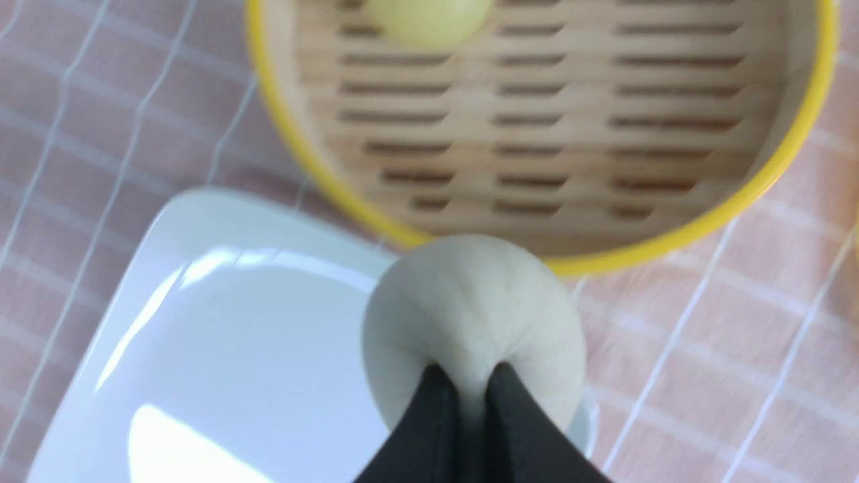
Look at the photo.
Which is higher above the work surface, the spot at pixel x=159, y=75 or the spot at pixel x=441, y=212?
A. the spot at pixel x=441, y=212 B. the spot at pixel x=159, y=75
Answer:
A
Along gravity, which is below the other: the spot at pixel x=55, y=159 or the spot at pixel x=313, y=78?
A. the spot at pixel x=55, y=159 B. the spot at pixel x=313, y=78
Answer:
A
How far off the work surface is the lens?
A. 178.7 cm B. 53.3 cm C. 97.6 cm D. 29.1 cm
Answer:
D
